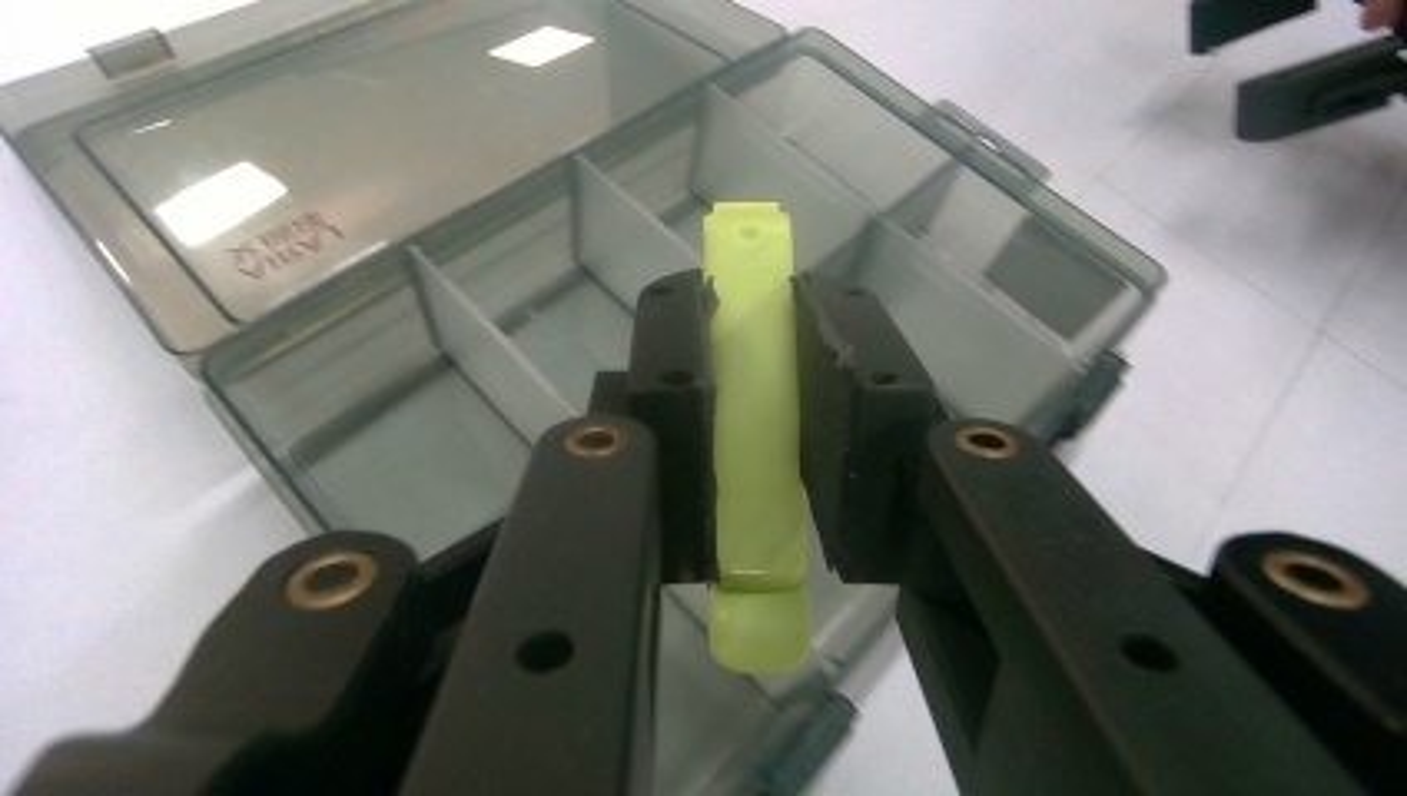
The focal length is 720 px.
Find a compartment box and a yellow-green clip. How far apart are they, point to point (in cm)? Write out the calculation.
Compartment box: pixel (502, 353), depth ≈ 15.5 cm
Yellow-green clip: pixel (754, 419), depth ≈ 10.8 cm
Difference in the image plane ≈ 5.3 cm
Depth difference = 15.5 - 10.8 = 4.7 cm
Straight-line distance = sqrt(difference in the image plane^2 + depth difference^2) = sqrt(5.3^2 + 4.7^2) = 7.1 cm
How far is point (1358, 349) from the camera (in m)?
0.252
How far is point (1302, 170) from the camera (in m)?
0.301
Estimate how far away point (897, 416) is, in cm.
8.4
